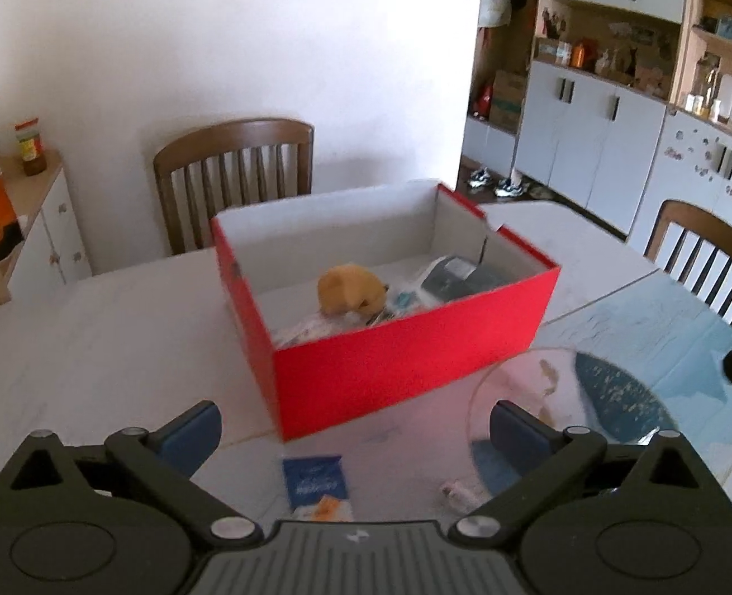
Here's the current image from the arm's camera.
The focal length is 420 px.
Quick sanity check: pixel (65, 123) more than 400 mm out from the camera? Write 1 for yes and 0 for no.
=> 1
Pixel (519, 64): more than 4000 mm from the lens or not? Write 1 for yes and 0 for no.
=> 0
Verify: pixel (428, 67) has smaller depth from the camera than pixel (367, 264). Write 1 for yes and 0 for no.
=> 0
Can you tell how far pixel (523, 458) is from the camera? Answer in mm. A rough figure will do.
=> 107 mm
Can you see whether pixel (431, 108) or pixel (664, 120) is farther from the camera?
=> Pixel (664, 120)
